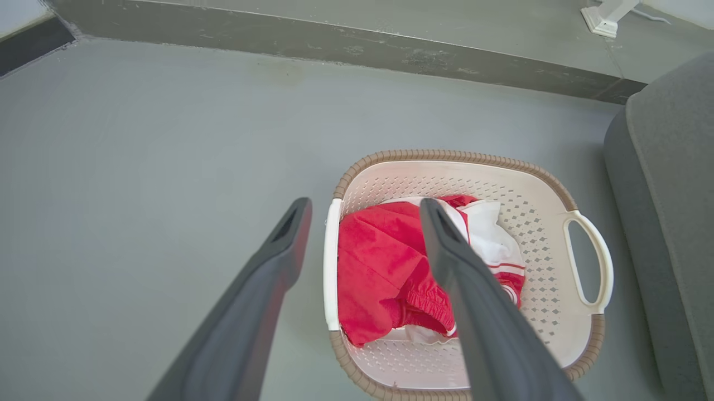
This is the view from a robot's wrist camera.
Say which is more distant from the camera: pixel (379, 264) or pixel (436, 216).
pixel (379, 264)
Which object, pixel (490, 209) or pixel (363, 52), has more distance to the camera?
pixel (363, 52)
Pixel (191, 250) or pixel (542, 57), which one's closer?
pixel (191, 250)
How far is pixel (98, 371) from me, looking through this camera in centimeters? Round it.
28
